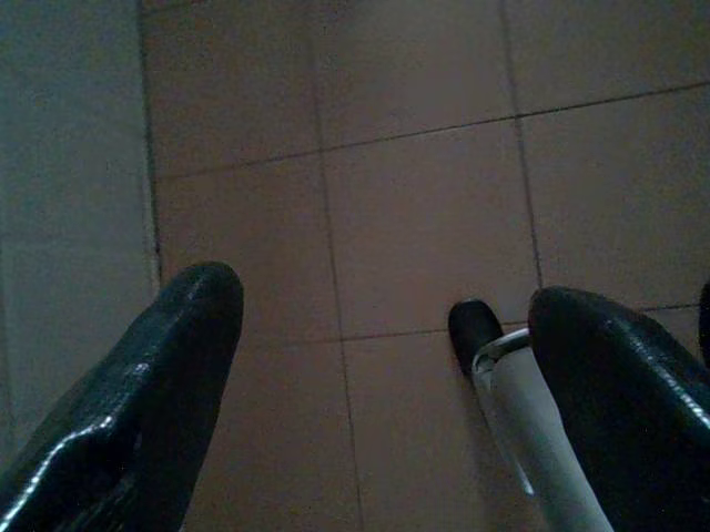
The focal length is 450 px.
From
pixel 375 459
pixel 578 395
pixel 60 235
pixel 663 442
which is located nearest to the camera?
pixel 663 442

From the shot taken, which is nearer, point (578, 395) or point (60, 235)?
point (578, 395)

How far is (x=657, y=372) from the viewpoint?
0.064 metres

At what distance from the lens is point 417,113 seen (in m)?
0.663

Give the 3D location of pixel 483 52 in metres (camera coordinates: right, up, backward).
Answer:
(0.182, 0.307, -0.648)

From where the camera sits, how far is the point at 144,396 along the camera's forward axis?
0.060m

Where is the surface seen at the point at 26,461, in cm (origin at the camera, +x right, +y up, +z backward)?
(-3.9, -2.3, -5.3)

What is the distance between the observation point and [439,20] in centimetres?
66.2

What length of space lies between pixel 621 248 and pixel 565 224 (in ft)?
0.261

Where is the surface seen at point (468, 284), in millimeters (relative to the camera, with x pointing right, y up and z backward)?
(160, -28, -647)

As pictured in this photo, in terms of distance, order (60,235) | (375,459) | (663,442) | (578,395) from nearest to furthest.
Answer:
(663,442), (578,395), (60,235), (375,459)

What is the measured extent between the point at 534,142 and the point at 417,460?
1.585ft

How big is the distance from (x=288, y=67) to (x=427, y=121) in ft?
0.773

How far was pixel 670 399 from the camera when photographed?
6.1 centimetres

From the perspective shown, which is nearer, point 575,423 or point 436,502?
point 575,423

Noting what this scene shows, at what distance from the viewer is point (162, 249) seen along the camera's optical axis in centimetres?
74.3

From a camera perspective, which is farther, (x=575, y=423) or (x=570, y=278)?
(x=570, y=278)

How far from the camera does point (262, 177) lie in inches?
28.09

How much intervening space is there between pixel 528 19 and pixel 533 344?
0.682 meters

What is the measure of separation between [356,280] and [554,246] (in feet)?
0.933

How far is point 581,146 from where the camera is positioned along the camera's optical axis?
61.8 cm

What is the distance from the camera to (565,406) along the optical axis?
8.8cm

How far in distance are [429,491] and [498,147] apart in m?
0.503
